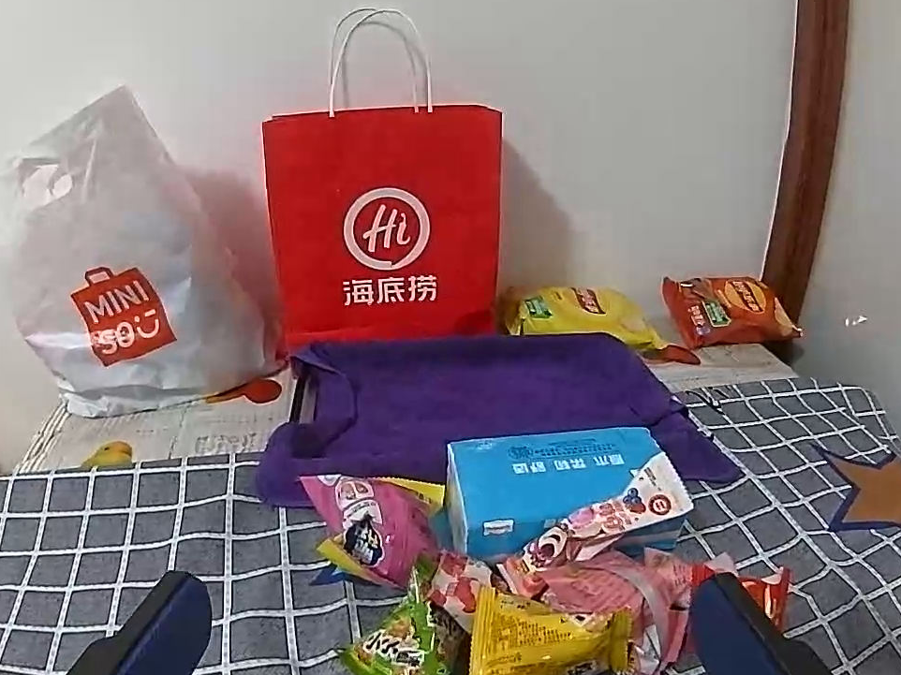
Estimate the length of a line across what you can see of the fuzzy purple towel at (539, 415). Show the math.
Actual size ≈ 35.1 cm
Opposite edges: (277, 427), (686, 409)
Size in pixels = √((686 − 277)² + (427 − 409)²) = 409 px
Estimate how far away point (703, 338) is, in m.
0.683
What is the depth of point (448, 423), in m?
0.525
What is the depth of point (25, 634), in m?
0.296
